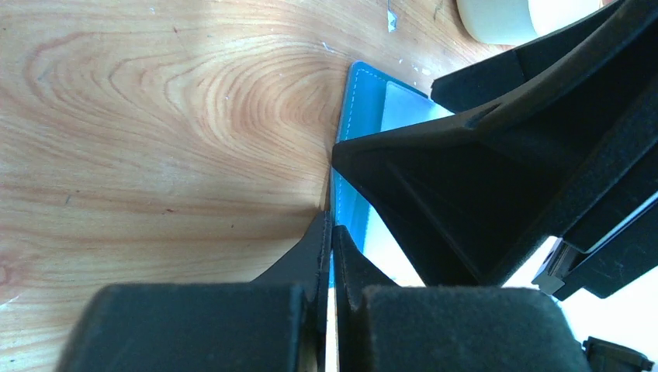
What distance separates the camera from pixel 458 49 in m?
0.21

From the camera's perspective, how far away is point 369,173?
0.12 m

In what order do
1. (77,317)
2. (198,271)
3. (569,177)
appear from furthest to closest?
1. (198,271)
2. (77,317)
3. (569,177)

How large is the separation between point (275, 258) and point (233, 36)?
0.08m

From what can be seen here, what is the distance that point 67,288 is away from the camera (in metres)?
0.09

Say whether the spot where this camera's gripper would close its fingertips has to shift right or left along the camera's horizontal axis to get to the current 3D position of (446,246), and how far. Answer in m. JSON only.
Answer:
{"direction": "right", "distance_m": 0.038}

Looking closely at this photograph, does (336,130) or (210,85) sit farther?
(336,130)

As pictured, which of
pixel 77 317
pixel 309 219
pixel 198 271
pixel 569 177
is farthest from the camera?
pixel 309 219

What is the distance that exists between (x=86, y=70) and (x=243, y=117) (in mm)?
46

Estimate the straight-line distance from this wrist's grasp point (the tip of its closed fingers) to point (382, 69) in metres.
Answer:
0.08

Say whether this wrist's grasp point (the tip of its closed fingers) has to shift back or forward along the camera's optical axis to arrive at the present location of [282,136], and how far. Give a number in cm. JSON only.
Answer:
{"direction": "back", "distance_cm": 1.9}

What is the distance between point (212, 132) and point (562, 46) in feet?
0.45

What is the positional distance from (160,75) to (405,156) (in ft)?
0.25

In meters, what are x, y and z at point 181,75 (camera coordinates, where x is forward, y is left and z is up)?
(0.100, 0.046, 0.034)

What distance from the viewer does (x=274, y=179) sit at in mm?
130

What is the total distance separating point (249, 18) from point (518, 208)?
102 millimetres

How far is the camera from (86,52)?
0.08 m

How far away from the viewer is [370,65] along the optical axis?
15.6 centimetres

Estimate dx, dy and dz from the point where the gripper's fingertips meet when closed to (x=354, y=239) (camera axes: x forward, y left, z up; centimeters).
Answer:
(2.2, -1.1, -0.7)

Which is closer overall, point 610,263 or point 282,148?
point 610,263

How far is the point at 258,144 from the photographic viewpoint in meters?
0.12

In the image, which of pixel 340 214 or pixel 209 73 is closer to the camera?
pixel 209 73

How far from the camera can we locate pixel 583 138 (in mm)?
64

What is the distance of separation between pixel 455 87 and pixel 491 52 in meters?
0.11

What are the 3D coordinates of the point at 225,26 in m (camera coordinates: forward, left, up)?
(0.107, 0.035, 0.052)

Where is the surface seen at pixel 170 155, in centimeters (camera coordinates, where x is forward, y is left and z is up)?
(10.2, 5.0, 1.0)

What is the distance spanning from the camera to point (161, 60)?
0.10 metres
